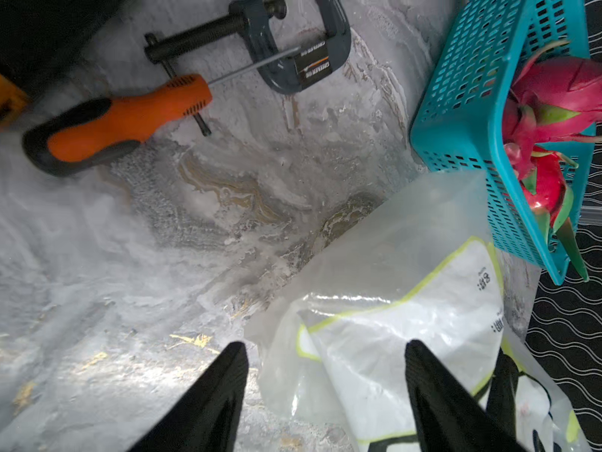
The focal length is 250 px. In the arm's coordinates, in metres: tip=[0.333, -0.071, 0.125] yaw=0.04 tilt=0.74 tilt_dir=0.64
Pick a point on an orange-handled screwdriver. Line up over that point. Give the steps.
Orange-handled screwdriver: at (105, 127)
Going straight down, the gripper lands at: (236, 278)
Offset right in the picture ≈ -0.067 m
Offset up in the picture ≈ 0.086 m
Picture right, in the arm's axes = (cos(yaw), sin(yaw)) = (cos(0.04), sin(0.04)) = (0.999, 0.040)
Picture up, in the arm's axes = (-sin(yaw), cos(yaw)) = (-0.040, 0.999)
Move = offset right × picture right + offset up × picture up = -0.067 × (0.999, 0.040) + 0.086 × (-0.040, 0.999) = (-0.070, 0.083) m
Goal = tip + move = (0.333, -0.071) + (-0.070, 0.083) = (0.263, 0.012) m
Length of the move = √((-0.070)² + 0.083²) = 0.109 m
Lined up before moving (within 0.02 m)? 0.109 ≥ 0.02, so no
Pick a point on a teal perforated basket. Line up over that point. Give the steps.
Teal perforated basket: at (501, 30)
Going straight down, the gripper lands at: (236, 278)
Offset right in the picture ≈ 0.206 m
Offset up in the picture ≈ 0.191 m
Picture right, in the arm's axes = (cos(yaw), sin(yaw)) = (cos(0.04), sin(0.04)) = (0.999, 0.040)
Picture up, in the arm's axes = (-sin(yaw), cos(yaw)) = (-0.040, 0.999)
Move = offset right × picture right + offset up × picture up = 0.206 × (0.999, 0.040) + 0.191 × (-0.040, 0.999) = (0.198, 0.199) m
Goal = tip + move = (0.333, -0.071) + (0.198, 0.199) = (0.531, 0.128) m
Length of the move = √(0.198² + 0.199²) = 0.281 m
Lined up before moving (within 0.02 m)? 0.281 ≥ 0.02, so no
